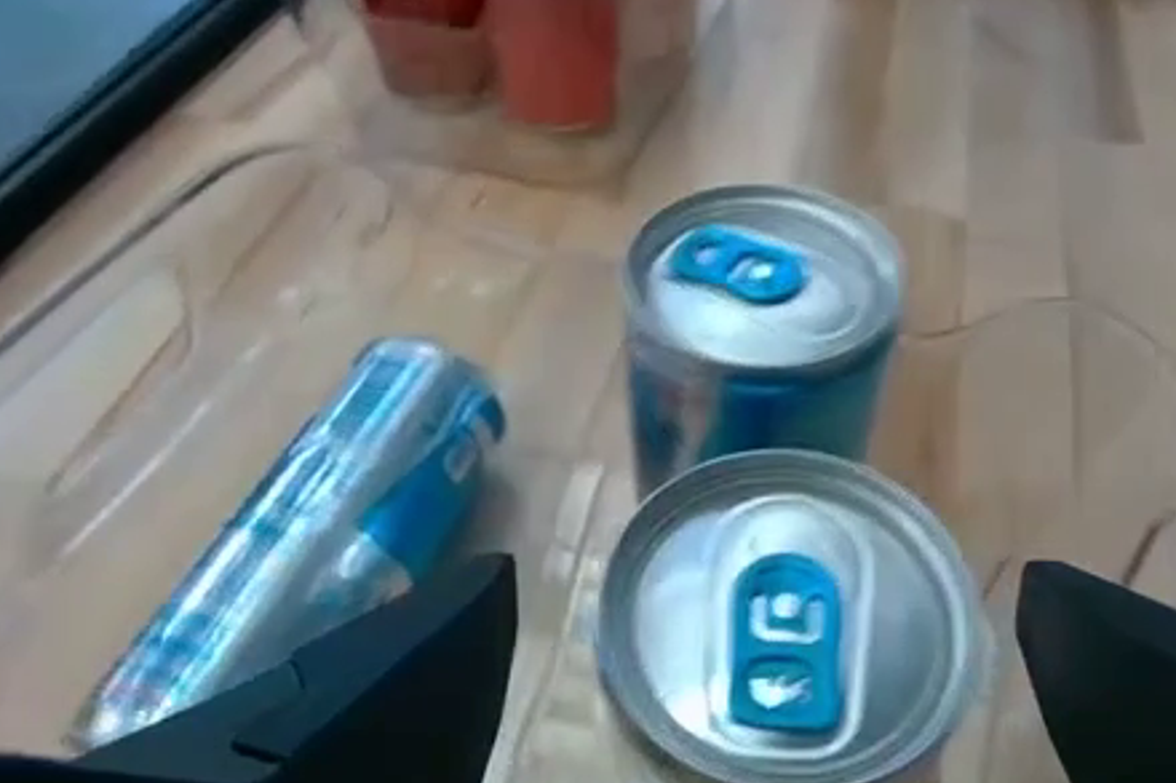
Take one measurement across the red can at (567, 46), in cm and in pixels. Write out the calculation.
Actual size ≈ 5.4 cm
Edge pixels: (495, 46), (618, 46)
Size in pixels = 618 - 495 = 123 px
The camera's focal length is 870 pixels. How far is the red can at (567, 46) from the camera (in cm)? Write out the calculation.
Depth = focal length · actual size / size in pixels = 870 · 5.4 / 123 = 38.2 cm
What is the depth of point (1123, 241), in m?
0.39
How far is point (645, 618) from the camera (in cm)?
11.9
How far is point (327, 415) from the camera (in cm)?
24.6
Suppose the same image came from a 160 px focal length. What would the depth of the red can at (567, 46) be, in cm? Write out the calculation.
Depth = focal length · actual size / size in pixels = 160 · 5.4 / 123 = 7.0 cm
